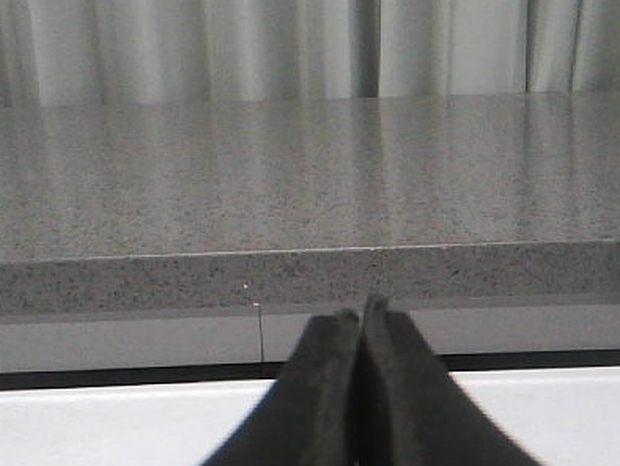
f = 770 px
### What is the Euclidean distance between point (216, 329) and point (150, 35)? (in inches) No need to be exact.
27 in

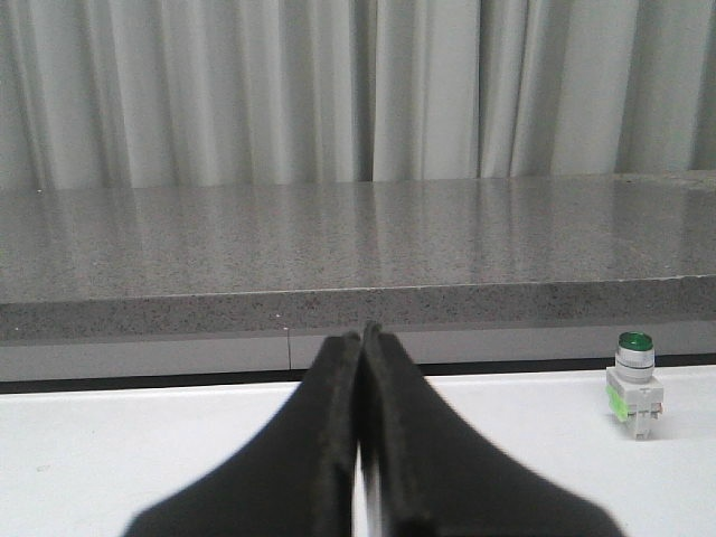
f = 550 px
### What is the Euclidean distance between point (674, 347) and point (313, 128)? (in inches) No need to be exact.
31 in

